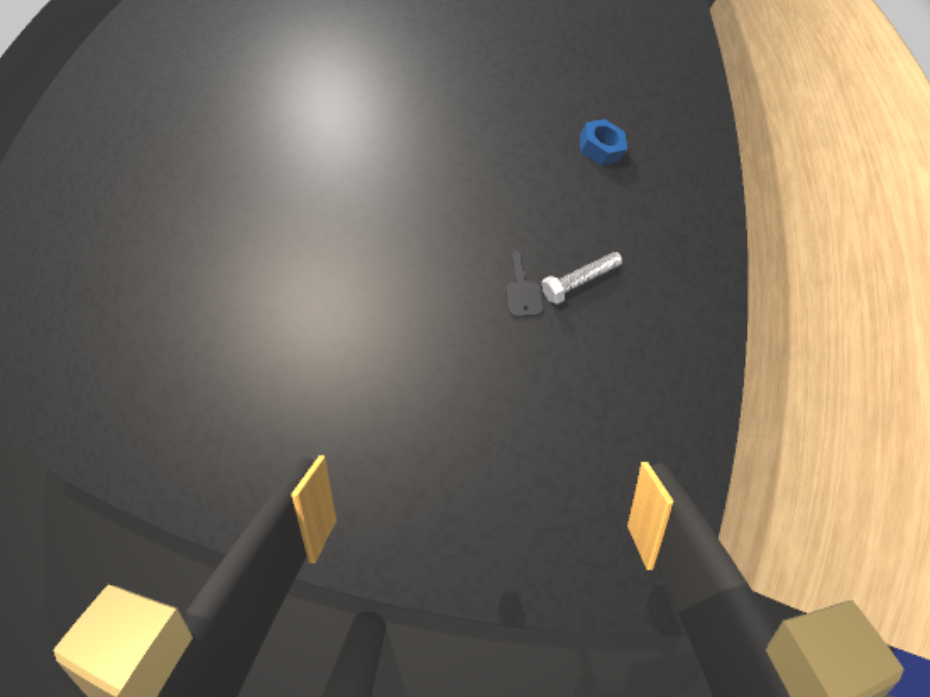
Q1. Is the arm lined up on the key, give or take 2 inches?
(A) No (B) Yes
A1. B

Q2. I'm aiming for the nut: left or right from here?
(A) left (B) right
A2. B

Q3. Give the sideways, vertical and forward/back distances from the fingertips to the bolt.
(A) 2.8 inches right, 1.6 inches up, 9.0 inches forward (B) 2.8 inches left, 1.6 inches down, 9.0 inches forward (C) 2.8 inches right, 1.6 inches down, 9.0 inches forward (D) 2.8 inches left, 1.6 inches up, 9.0 inches forward
A3. A

